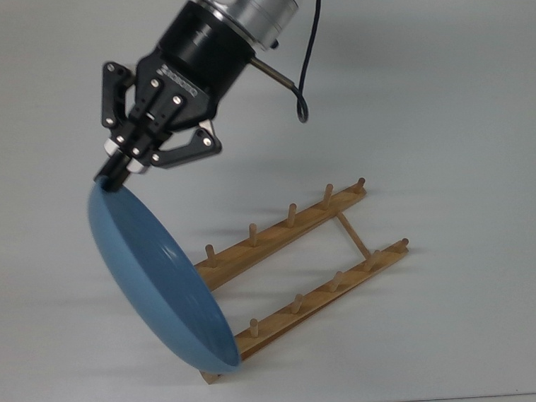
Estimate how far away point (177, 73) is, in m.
0.546
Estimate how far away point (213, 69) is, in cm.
52.6
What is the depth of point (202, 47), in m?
0.520
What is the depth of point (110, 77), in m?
0.553
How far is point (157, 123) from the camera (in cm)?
53.6
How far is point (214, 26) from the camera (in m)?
0.520
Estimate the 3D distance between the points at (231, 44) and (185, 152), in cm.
9.9
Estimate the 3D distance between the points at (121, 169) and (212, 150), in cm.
8.0
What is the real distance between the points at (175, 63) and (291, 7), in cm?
11.2
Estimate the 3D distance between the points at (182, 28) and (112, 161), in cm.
13.0
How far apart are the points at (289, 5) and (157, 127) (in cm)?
15.4
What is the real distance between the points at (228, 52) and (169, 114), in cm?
7.3
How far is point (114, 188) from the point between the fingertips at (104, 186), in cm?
1.4
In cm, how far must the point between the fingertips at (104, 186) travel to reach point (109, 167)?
2.0
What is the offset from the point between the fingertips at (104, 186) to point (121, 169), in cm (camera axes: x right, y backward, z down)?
1.8, 1.0, -1.5
